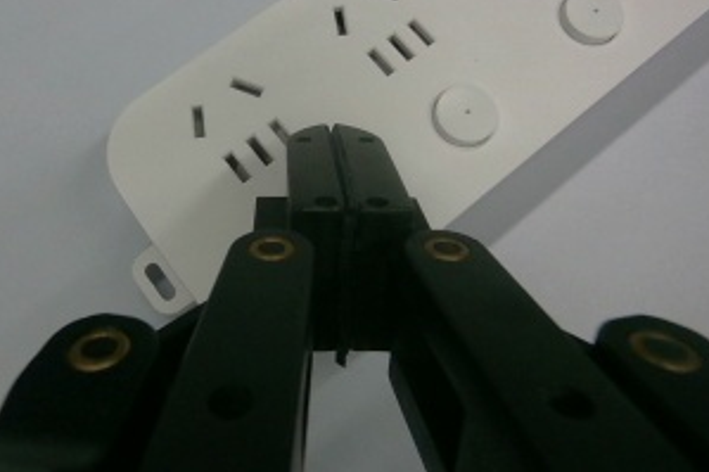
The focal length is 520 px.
### Hit the round button at x=465, y=119 from its left side, as seen in the image: would it move toward the picture's middle?
no

### Pushing the round button at x=465, y=119 rightward: does that bring it nearer the image centre?
no

### Would cropping away the right half of this picture keep the power strip in view?
no

### To slide the power strip toward the centre of the photo, which side of it should I push, left or right?
right

### With y pointing up, when moving the mouse from the round button at x=465, y=119 to the power strip, is the vertical offset positive or negative?
positive

